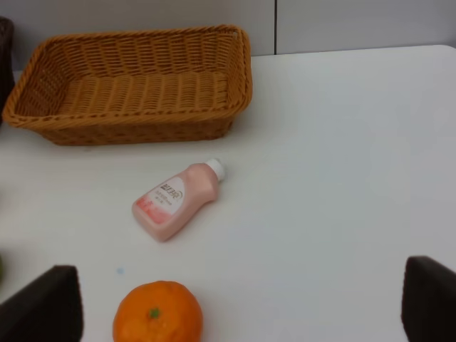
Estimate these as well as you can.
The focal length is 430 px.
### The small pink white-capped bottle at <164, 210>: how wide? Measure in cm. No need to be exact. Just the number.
5

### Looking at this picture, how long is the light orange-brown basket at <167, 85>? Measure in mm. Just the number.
288

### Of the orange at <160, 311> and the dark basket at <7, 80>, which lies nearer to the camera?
orange

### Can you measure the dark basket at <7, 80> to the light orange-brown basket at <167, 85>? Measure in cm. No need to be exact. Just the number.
21

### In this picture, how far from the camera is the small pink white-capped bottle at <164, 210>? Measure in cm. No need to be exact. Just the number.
45

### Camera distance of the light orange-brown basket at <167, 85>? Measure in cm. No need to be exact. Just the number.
64

